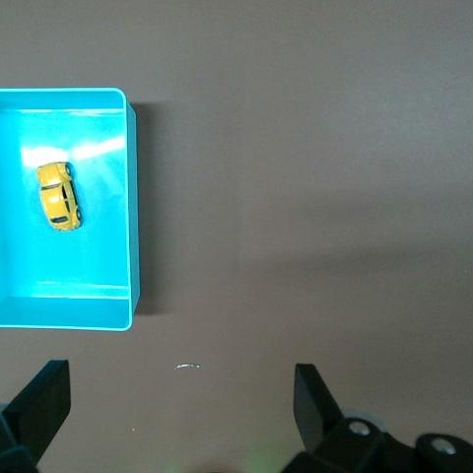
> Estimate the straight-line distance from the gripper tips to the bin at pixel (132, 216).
40.8 cm.
